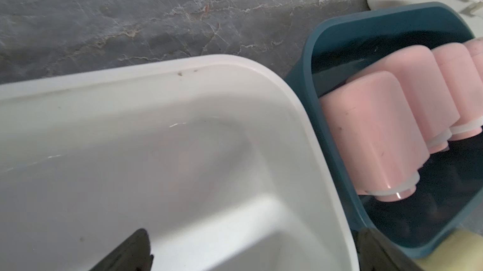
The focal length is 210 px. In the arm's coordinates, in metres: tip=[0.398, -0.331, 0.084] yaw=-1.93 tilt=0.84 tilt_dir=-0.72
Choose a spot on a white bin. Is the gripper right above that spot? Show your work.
White bin: at (176, 147)
Where the gripper would land: (218, 224)
Error right in the image ≈ -0.034 m
Error up in the image ≈ 0.050 m
Image right, in the arm's axes = (cos(yaw), sin(yaw)) = (cos(-1.93), sin(-1.93)) = (-0.352, -0.936)
Image up, in the arm's axes = (-sin(yaw), cos(yaw)) = (0.936, -0.352)
Move = error right * image right + error up * image up = -0.034 * (-0.352, -0.936) + 0.050 * (0.936, -0.352) = (0.059, 0.014) m
New position = tip + move = (0.398, -0.331) + (0.059, 0.014) = (0.457, -0.317) m
Length of the move = sqrt(0.059^2 + 0.014^2) = 0.061 m
Lined up (within 0.02 m)? 0.061 >= 0.02, so no
